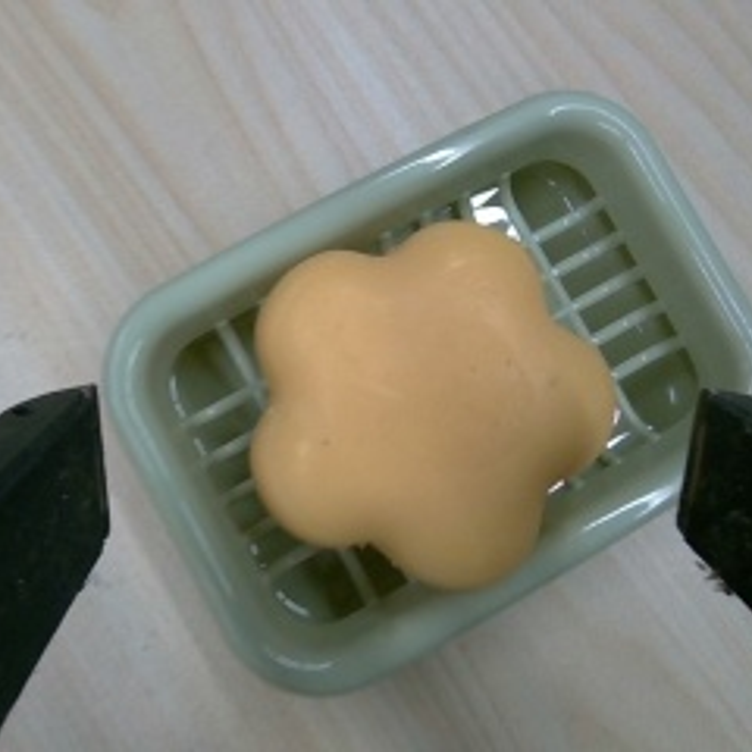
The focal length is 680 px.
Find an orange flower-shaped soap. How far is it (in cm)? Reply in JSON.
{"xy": [440, 396], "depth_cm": 11.2}
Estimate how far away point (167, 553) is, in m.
0.156
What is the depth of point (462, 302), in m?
0.114
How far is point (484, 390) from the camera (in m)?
0.112
